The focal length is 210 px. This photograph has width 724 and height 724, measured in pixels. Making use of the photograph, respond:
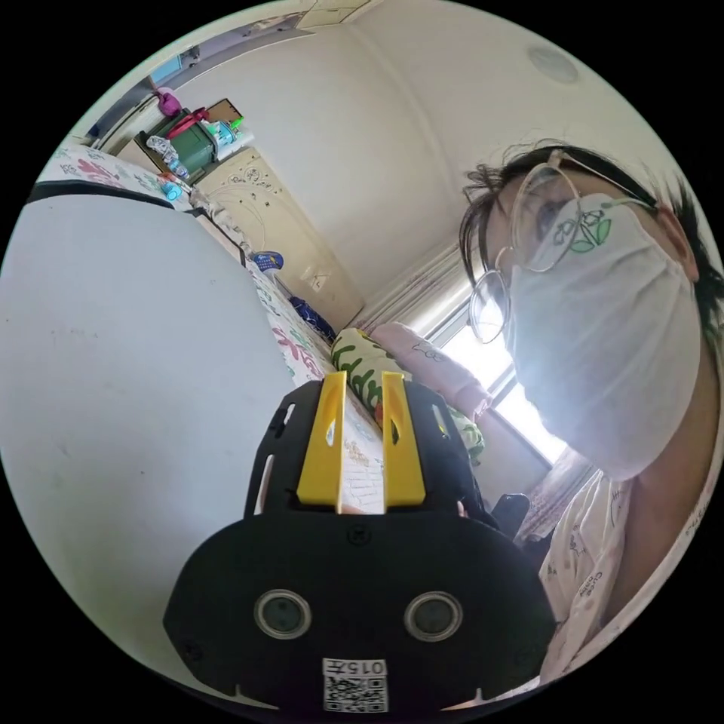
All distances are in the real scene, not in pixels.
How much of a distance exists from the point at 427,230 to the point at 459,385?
2461mm

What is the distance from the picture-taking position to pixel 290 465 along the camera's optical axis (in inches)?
2.74

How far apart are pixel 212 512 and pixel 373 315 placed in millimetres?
2537

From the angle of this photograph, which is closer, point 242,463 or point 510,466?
point 242,463

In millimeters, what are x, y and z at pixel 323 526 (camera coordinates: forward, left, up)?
(47, 11, -42)

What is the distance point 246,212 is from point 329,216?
2.835ft

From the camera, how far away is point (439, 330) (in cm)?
222.2

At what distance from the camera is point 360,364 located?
1.168m

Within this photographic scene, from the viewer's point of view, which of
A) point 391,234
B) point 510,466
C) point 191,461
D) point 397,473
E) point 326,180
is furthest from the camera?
point 391,234

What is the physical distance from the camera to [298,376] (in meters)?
0.540

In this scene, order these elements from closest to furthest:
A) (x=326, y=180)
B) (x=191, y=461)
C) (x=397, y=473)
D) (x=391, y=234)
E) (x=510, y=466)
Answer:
(x=397, y=473) → (x=191, y=461) → (x=510, y=466) → (x=326, y=180) → (x=391, y=234)

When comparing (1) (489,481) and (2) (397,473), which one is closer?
(2) (397,473)

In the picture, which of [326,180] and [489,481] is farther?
[326,180]

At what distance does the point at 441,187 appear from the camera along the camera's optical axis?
6.801 ft

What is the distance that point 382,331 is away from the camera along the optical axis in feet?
5.205

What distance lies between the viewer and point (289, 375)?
0.479m

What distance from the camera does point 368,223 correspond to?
2.119 m

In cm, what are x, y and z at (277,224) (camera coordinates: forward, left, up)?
(171.4, 86.5, 143.8)

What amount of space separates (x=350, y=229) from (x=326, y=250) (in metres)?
0.366

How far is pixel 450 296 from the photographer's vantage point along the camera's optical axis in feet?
6.901

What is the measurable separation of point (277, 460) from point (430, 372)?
1.118m

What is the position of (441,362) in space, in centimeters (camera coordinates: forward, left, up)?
(112.7, -43.3, 3.5)

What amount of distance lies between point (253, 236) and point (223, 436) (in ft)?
7.294
